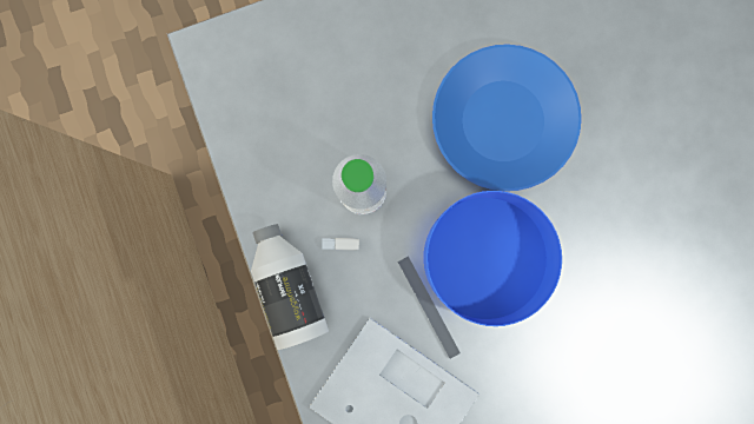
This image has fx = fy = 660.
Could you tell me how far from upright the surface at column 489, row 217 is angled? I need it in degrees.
About 90°.
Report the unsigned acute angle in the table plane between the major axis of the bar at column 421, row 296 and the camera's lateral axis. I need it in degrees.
About 62°.
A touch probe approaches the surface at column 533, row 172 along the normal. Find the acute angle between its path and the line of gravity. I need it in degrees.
About 35°.
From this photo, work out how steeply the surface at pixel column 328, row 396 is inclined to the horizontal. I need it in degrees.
About 0°.
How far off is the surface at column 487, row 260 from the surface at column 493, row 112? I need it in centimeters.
About 17.2 cm.
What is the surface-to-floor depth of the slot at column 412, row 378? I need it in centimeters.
About 0.6 cm.
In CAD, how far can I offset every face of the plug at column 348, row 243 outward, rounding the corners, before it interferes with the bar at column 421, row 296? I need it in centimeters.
About 4.7 cm.
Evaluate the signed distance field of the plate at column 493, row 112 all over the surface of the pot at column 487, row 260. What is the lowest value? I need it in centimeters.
About 0.6 cm.
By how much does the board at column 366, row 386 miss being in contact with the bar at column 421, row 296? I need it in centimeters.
About 1.3 cm.
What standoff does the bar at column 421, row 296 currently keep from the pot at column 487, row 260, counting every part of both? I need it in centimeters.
About 0.6 cm.
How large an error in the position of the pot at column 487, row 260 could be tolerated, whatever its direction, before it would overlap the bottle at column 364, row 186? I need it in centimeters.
About 6.1 cm.
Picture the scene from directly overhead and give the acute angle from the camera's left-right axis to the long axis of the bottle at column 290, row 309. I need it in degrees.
About 71°.
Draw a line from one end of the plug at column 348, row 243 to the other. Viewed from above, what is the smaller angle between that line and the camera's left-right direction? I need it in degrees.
About 1°.
